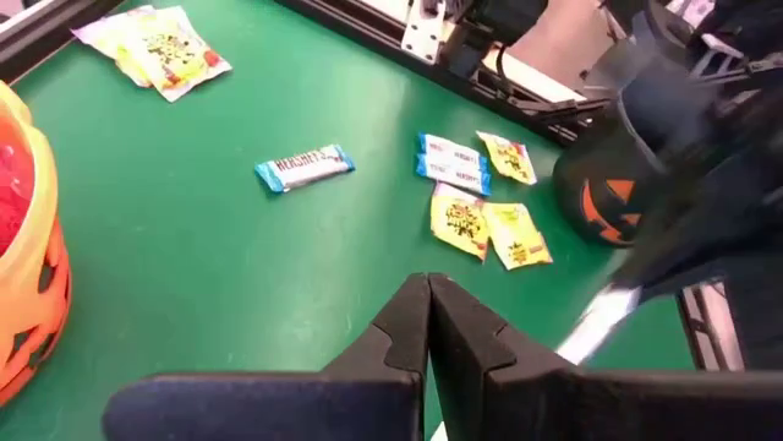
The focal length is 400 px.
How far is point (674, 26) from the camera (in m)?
2.337
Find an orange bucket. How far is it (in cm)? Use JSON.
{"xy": [33, 259], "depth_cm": 14.5}
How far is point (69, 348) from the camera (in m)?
0.236
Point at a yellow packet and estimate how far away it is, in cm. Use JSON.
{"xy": [518, 239], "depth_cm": 42.9}
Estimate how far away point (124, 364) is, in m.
0.243
